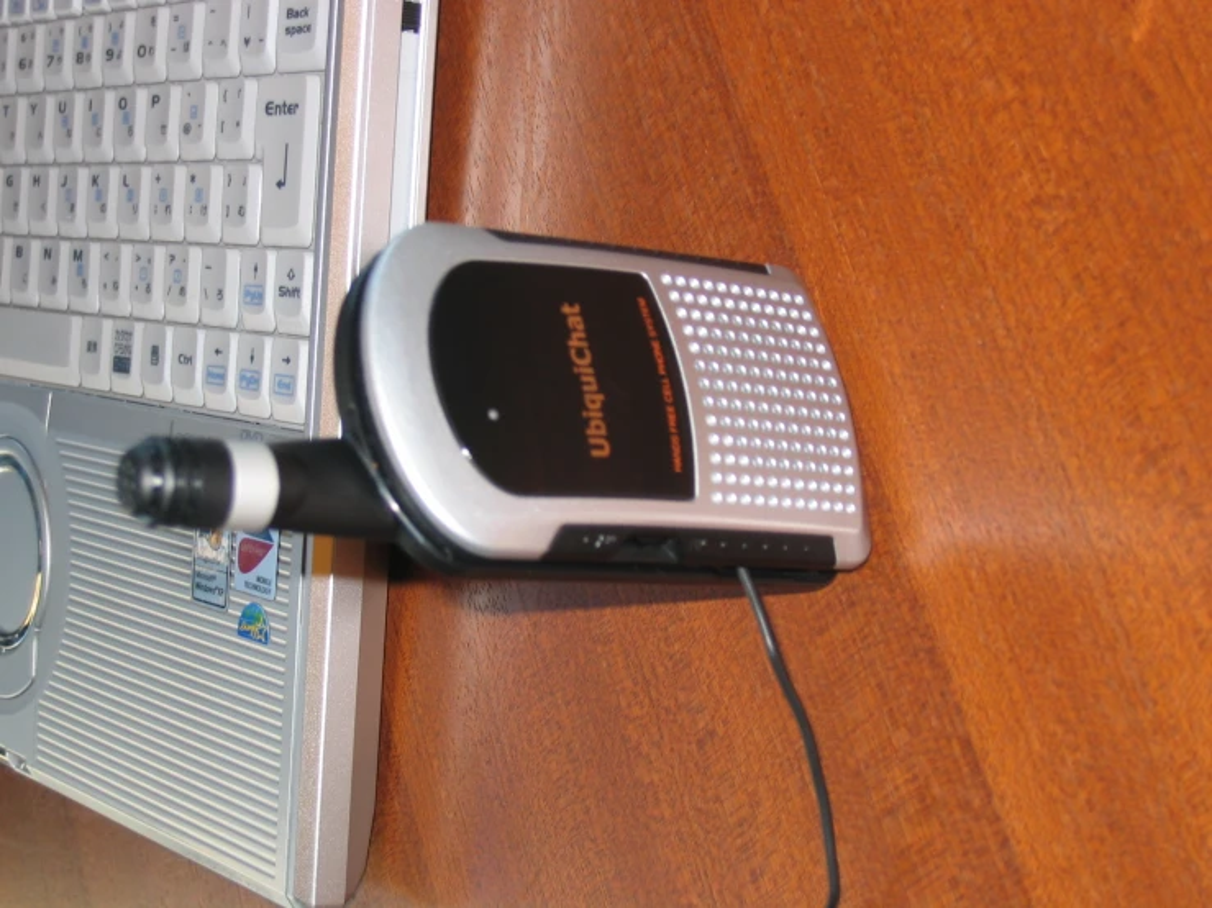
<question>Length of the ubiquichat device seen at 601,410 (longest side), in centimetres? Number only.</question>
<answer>10.1</answer>
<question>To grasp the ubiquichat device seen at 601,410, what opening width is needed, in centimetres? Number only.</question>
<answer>6.3</answer>
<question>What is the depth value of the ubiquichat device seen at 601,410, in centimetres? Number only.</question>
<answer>37.7</answer>
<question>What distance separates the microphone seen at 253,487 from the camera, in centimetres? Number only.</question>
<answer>35.6</answer>
